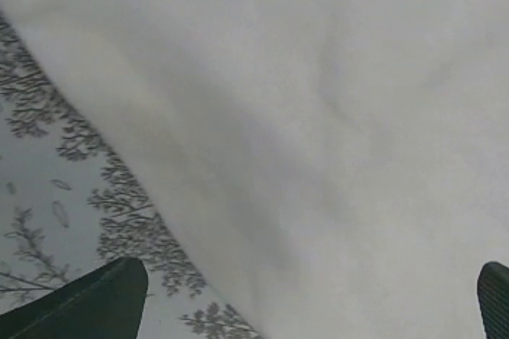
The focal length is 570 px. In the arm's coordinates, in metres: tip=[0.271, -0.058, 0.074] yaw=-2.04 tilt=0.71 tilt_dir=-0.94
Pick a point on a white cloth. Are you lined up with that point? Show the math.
White cloth: pixel (379, 74)
Spot straight below the gripper: (250, 219)
Error right in the image ~ 0.048 m
Error up in the image ~ 0.050 m
Image right, in the arm's axes = (cos(yaw), sin(yaw)) = (cos(-2.04), sin(-2.04)) = (-0.452, -0.892)
Image up, in the arm's axes = (-sin(yaw), cos(yaw)) = (0.892, -0.452)
Move = error right * image right + error up * image up = 0.048 * (-0.452, -0.892) + 0.050 * (0.892, -0.452) = (0.023, -0.065) m
New position = tip + move = (0.271, -0.058) + (0.023, -0.065) = (0.294, -0.123) m
Distance to move = sqrt(0.023**2 + (-0.065)**2) = 0.069 m
Lined up (within 0.02 m)? 0.069 >= 0.02, so no
